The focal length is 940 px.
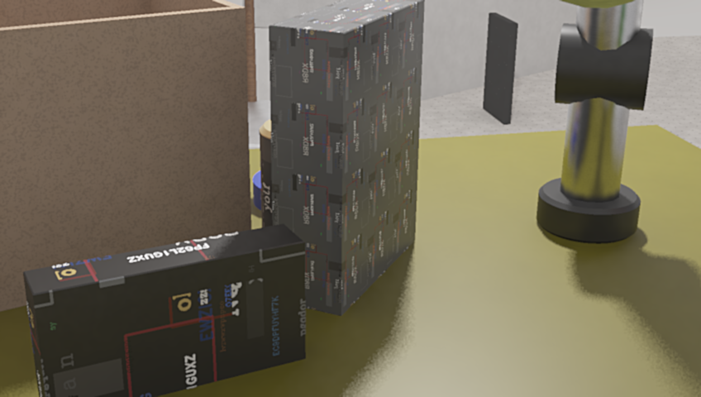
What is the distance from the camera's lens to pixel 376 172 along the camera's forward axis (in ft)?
2.489

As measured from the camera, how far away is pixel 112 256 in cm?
61.8

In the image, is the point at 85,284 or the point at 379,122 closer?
the point at 85,284

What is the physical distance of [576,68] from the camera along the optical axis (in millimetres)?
832

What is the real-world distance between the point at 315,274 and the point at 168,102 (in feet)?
0.605

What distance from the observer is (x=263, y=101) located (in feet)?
8.847

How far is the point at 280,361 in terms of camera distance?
66.9 centimetres

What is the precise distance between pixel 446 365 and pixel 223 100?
0.958 ft

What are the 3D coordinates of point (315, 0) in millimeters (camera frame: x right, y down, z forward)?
(-97, -544, 2581)

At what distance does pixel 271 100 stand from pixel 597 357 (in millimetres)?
305

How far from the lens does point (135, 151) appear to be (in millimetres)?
761

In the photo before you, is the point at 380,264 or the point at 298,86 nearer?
the point at 298,86

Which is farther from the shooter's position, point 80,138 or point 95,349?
point 80,138

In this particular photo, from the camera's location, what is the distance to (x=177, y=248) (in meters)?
0.631

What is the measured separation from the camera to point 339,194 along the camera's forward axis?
703 millimetres

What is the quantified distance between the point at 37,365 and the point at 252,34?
82.22 inches

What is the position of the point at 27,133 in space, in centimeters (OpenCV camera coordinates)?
(-24.4, -4.9, 70.9)
